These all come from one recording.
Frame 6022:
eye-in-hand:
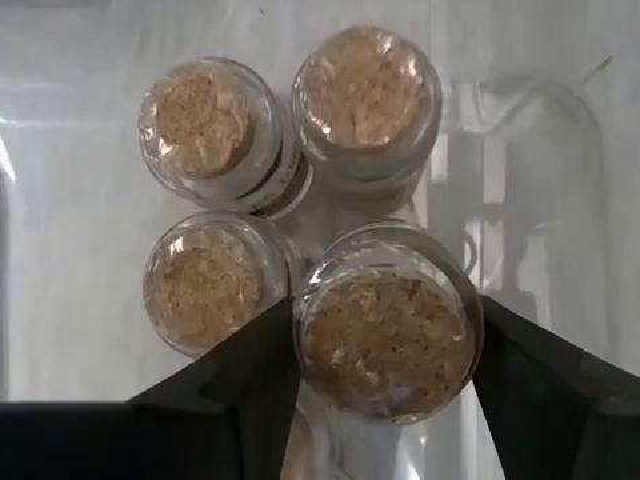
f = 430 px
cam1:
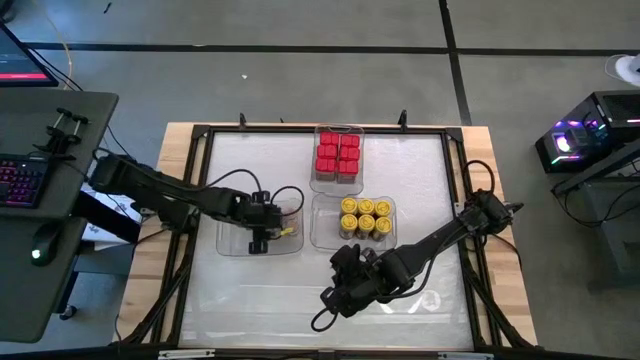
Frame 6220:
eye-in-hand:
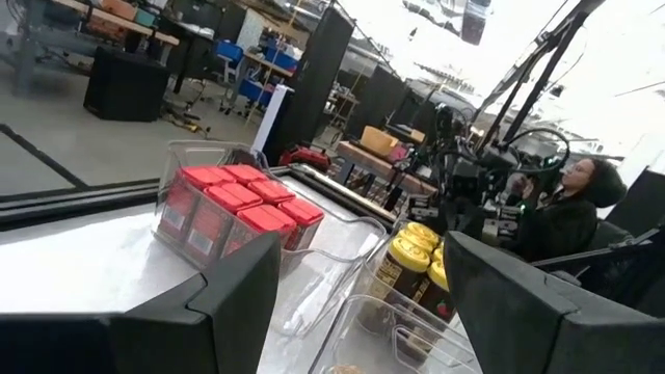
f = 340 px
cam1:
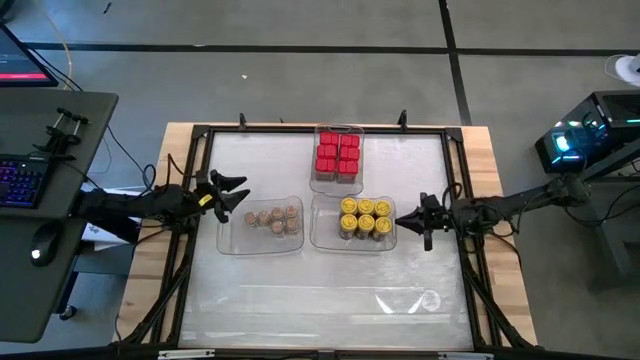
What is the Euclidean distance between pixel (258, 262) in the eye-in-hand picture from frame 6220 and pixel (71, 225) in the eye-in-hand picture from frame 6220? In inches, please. 14.5
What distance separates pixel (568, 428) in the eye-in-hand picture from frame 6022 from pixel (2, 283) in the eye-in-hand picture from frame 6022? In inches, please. 8.2
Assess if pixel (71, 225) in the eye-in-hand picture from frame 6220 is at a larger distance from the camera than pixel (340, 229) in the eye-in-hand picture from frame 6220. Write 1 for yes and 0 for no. 0
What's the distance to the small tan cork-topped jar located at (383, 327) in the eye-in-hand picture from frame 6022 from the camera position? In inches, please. 3.2
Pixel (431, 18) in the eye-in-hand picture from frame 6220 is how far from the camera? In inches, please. 181.7
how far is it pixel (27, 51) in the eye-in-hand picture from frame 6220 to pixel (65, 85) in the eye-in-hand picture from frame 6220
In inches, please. 29.2
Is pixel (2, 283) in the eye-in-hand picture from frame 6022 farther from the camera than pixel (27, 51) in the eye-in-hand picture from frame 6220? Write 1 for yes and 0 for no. 0
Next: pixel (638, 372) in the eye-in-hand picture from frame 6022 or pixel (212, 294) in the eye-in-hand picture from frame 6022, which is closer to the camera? pixel (212, 294) in the eye-in-hand picture from frame 6022
